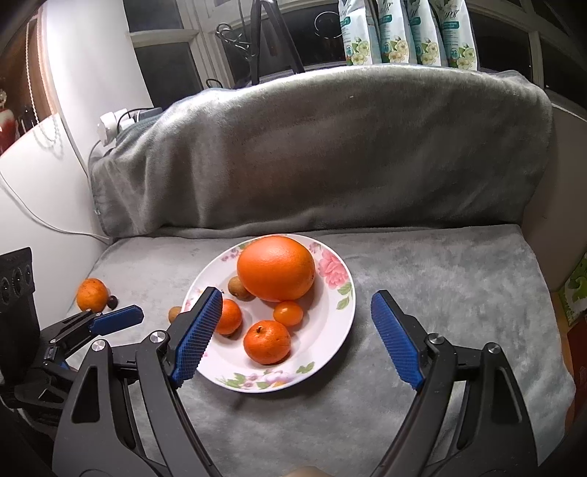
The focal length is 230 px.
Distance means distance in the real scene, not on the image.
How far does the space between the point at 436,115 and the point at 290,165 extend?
17.2 cm

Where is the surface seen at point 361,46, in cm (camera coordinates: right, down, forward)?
(10.9, -30.2, 26.4)

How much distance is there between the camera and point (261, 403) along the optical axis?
0.152 m

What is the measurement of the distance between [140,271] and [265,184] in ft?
0.919

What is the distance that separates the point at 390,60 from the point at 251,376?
474mm

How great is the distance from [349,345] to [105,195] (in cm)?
54.4

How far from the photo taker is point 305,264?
202mm

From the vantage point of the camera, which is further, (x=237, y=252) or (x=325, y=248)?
(x=237, y=252)

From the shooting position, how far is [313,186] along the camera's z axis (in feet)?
0.880

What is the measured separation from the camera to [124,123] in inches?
11.51

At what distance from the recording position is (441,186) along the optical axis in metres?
0.220

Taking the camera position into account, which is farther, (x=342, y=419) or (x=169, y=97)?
(x=169, y=97)

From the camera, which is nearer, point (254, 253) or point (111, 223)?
point (254, 253)

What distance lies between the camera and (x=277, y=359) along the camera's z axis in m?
0.167

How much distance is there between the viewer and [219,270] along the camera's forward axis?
259 mm

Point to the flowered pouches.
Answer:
(407, 31)

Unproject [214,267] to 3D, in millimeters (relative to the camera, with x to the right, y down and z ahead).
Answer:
(-97, 43, 259)

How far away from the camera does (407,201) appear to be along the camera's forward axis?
24.7 centimetres
